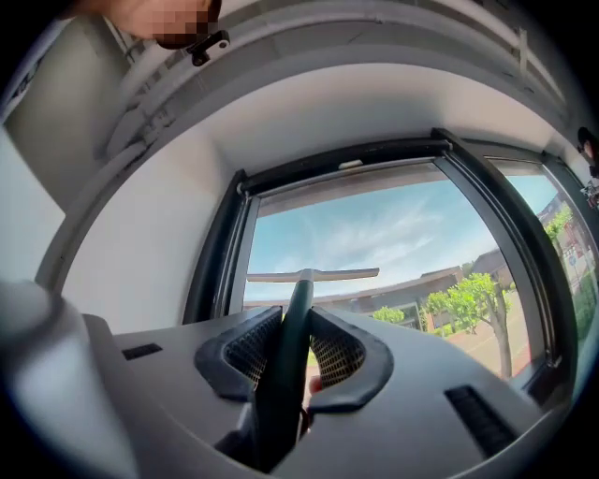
* **pixel (410, 155) depth value (centimeters):** 37
* **pixel (308, 297) depth estimate (centimeters):** 12
* **pixel (234, 188) camera range (centimeters):** 50
* **depth at pixel (405, 158) (centimeters):** 37
* **Euclidean distance pixel (178, 236) to pixel (410, 155) (centimeters):** 74
* **more distant of pixel (178, 236) / pixel (358, 197):** pixel (358, 197)
* **pixel (365, 240) z-depth (centimeters):** 37
